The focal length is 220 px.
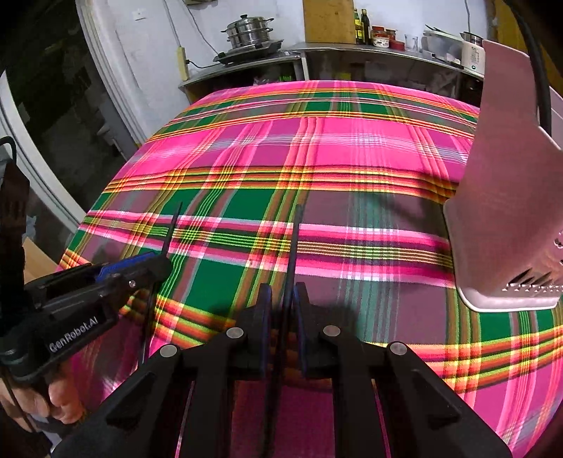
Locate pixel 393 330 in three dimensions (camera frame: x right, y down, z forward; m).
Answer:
(0.064, 0.052, 0.101)

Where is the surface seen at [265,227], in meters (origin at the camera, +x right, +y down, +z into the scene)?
(-0.011, -0.007, 0.162)

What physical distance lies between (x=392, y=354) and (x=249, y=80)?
4.575ft

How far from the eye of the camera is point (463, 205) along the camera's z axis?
11.4cm

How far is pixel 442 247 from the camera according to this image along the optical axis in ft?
0.400

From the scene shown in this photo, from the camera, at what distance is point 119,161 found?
2093 millimetres

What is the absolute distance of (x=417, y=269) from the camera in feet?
0.385

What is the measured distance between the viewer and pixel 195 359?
66mm

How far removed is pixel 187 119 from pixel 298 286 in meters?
0.418

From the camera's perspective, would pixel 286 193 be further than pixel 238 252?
Yes

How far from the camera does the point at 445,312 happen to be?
9.7 centimetres

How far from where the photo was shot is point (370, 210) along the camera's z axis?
15.1cm

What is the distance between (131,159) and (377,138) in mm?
401

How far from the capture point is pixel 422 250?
12.4 cm

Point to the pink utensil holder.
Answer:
[507,218]

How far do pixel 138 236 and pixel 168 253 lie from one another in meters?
0.056

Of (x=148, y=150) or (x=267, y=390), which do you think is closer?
(x=267, y=390)
